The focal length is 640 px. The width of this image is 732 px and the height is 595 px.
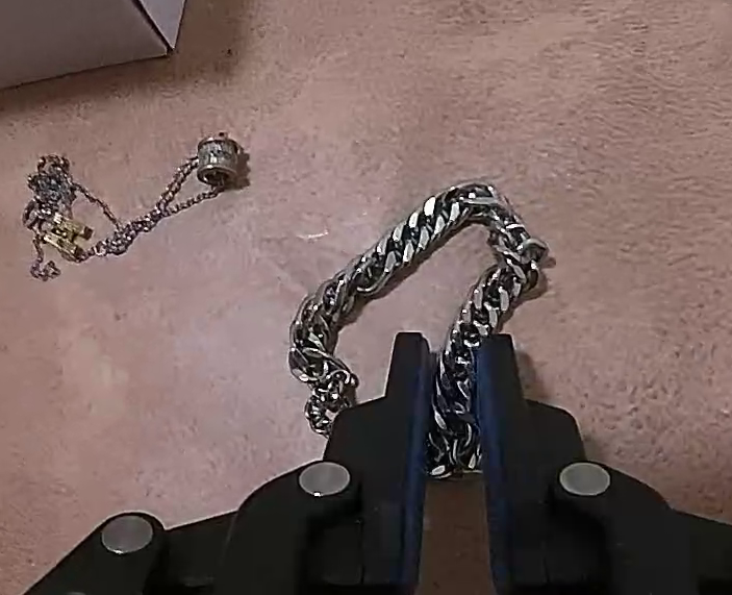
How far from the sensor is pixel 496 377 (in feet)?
0.35

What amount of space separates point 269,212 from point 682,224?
0.309 feet

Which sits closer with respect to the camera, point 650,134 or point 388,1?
point 650,134

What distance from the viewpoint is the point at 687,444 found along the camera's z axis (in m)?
0.12

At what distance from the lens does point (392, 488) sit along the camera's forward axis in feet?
0.27

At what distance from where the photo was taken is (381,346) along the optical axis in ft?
0.45

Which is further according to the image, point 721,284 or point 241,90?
point 241,90

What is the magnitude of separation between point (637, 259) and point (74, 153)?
148 mm

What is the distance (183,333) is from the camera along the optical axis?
0.15m

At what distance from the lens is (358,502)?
0.262ft

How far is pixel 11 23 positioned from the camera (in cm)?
14.4

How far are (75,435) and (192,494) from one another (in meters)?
0.04

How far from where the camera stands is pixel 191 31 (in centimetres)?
16.6

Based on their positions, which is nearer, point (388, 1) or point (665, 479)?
point (665, 479)

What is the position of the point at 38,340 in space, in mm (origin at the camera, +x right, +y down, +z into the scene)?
(-86, 14, 154)

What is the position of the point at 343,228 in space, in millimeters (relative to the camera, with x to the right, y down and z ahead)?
(-5, -15, 144)

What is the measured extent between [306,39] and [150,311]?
0.08m

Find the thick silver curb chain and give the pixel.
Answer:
(415, 244)

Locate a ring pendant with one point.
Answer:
[219, 162]
